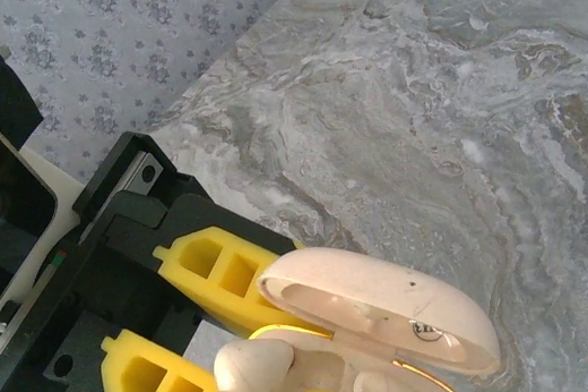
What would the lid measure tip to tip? Approx. 5.0 centimetres.
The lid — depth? Approx. 9.0 centimetres.
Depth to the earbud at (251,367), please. Approx. 8.8 centimetres.
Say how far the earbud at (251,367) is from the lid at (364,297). Approx. 2.7 centimetres.
